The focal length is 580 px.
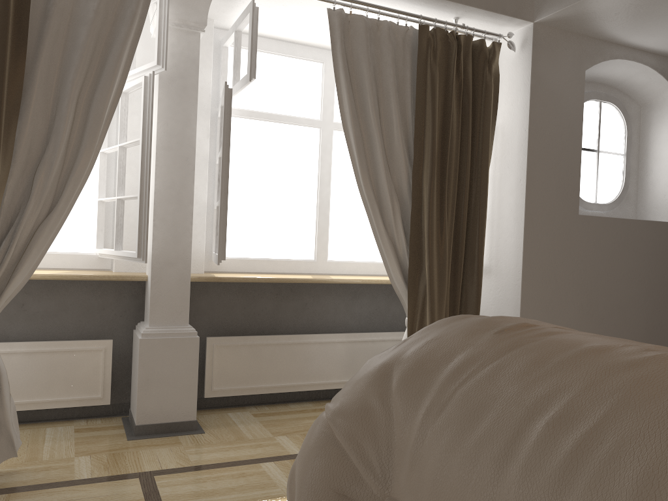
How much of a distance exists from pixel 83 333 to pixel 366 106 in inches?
77.1

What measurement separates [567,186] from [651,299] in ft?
3.31

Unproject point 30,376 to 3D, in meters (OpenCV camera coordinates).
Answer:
(-1.56, 0.64, 2.96)

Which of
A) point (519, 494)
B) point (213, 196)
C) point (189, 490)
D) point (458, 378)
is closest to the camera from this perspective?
point (519, 494)

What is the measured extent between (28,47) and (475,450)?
2476 mm

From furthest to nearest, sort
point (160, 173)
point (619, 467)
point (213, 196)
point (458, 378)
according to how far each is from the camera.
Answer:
point (213, 196)
point (160, 173)
point (458, 378)
point (619, 467)

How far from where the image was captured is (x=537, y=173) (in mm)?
3290

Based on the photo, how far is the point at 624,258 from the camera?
142 inches

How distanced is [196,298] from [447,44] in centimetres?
202

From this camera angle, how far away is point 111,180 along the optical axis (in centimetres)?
330

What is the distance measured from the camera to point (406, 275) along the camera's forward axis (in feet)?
10.5

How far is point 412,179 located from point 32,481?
2.23 meters

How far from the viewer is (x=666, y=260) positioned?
3.76 meters

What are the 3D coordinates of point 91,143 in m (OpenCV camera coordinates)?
(-1.04, -0.46, 2.49)

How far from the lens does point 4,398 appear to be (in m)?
2.36

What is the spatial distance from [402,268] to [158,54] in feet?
5.43

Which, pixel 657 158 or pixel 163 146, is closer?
pixel 163 146

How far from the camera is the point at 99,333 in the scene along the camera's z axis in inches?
126

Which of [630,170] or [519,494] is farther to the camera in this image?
[630,170]

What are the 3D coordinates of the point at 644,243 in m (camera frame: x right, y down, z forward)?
(1.97, -0.04, 3.67)

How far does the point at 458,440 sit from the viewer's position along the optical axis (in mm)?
681

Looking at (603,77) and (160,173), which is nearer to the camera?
(160,173)

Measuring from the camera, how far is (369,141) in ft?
10.1
